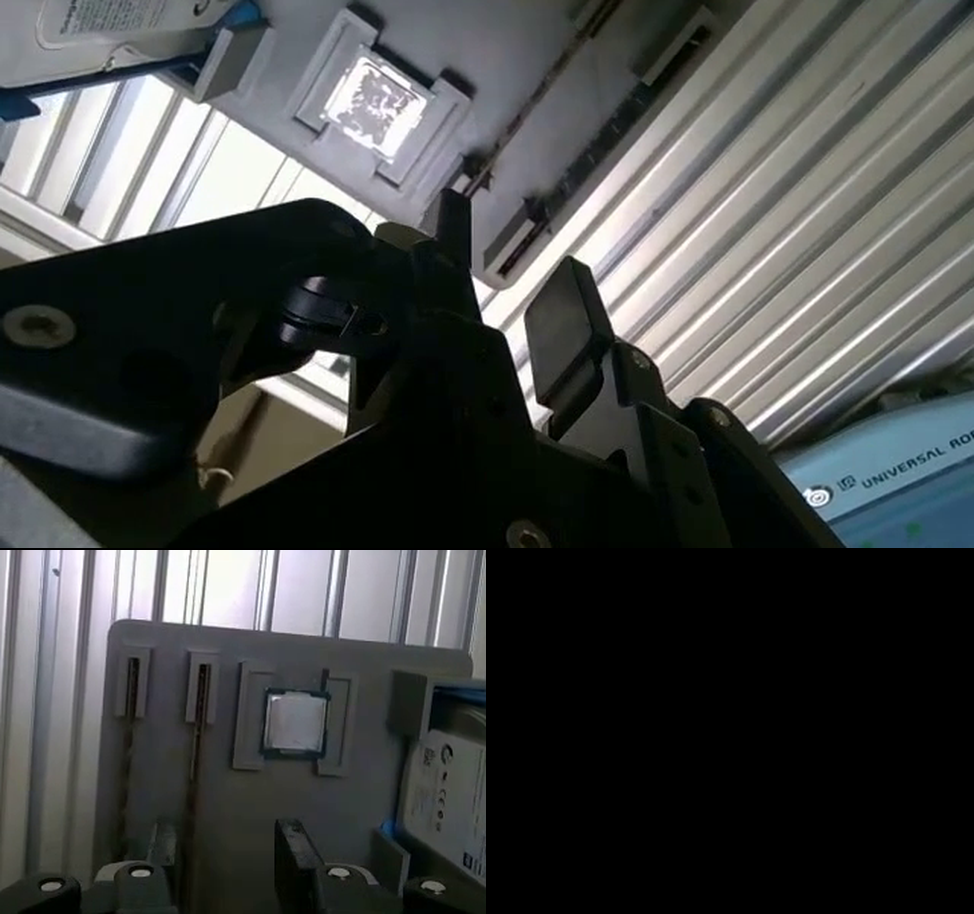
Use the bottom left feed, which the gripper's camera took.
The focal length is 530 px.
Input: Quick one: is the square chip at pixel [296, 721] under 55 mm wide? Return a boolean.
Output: true
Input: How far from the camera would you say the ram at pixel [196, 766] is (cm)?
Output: Maybe 29.3 cm.
